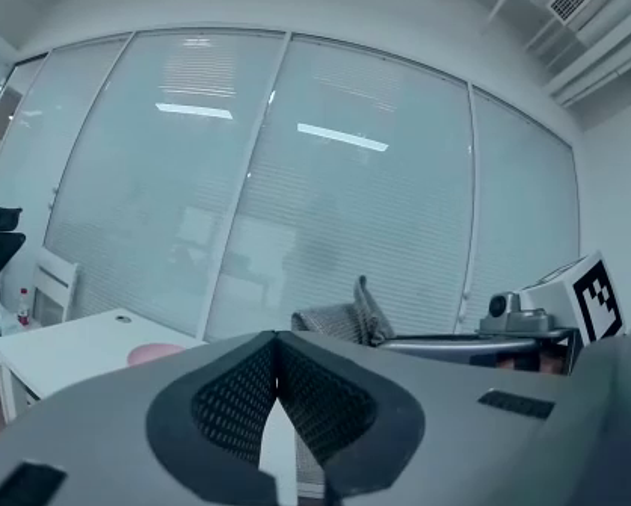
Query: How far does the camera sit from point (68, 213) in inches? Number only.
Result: 30.3
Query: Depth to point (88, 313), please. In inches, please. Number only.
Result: 31.2
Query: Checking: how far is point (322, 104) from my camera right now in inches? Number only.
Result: 37.5
